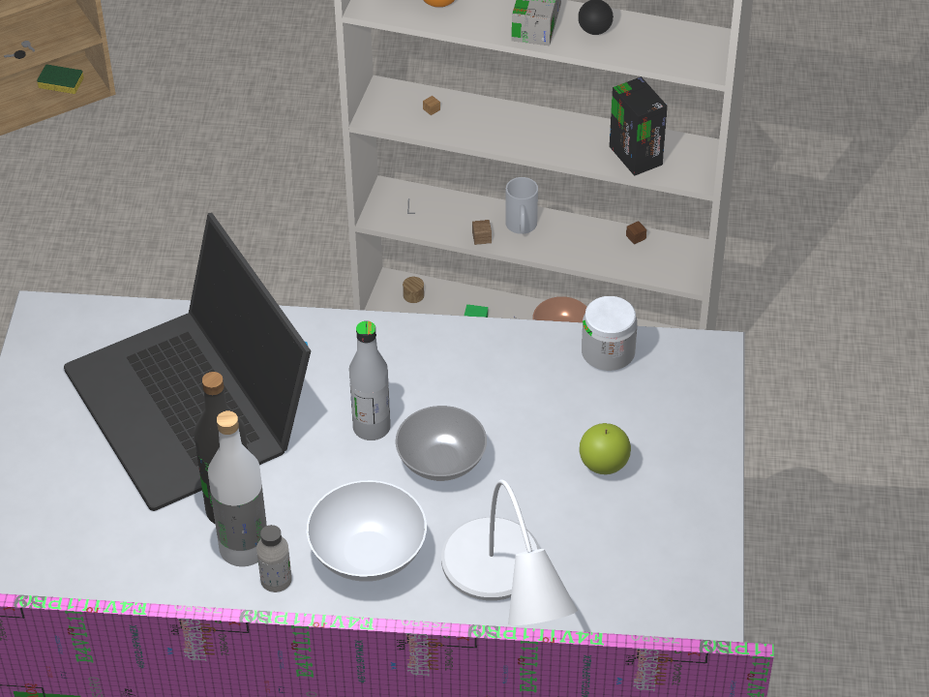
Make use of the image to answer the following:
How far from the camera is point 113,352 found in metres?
3.652

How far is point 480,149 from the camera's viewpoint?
14.605 feet

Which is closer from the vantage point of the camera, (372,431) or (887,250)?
(372,431)

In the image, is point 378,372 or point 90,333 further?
point 90,333

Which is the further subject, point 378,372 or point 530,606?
point 378,372

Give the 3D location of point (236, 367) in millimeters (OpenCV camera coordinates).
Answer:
(-366, 30, 3595)

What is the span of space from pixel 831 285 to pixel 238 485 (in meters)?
2.130

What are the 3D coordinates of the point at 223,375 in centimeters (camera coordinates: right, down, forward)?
(-39.0, 4.3, 361.8)

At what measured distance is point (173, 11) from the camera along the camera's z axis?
5.648 metres

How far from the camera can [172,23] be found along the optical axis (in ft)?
18.424

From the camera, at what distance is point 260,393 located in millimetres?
3539

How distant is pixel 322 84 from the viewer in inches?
214.92

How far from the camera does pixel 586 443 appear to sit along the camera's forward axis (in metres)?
3.453

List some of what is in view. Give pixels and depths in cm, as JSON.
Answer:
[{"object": "jar", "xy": [609, 333], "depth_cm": 356.6}]

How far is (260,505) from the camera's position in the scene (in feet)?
10.842

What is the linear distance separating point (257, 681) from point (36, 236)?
2316 millimetres

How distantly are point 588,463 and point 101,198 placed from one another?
2.093m

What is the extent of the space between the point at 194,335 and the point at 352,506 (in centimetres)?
45.7
